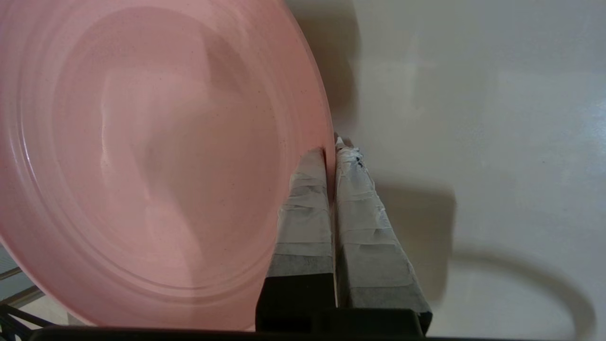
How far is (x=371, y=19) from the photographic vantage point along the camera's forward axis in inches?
5.34

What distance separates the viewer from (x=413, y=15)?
0.130 meters
